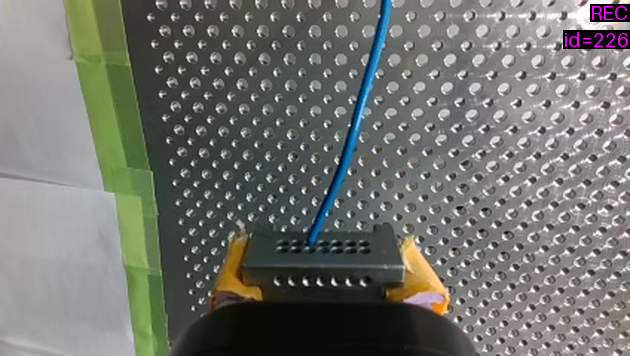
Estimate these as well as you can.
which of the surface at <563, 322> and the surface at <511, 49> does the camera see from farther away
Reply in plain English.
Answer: The farther one is the surface at <563, 322>.
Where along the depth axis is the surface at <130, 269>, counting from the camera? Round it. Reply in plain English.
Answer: About 46 cm.
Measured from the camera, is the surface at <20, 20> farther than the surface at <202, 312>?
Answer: No
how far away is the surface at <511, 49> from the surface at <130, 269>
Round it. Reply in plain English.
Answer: Close to 40 cm.
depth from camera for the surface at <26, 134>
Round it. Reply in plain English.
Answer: Roughly 42 cm.
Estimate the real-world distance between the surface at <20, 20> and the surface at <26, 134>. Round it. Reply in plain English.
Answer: Roughly 10 cm.
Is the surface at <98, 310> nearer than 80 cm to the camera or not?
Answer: Yes
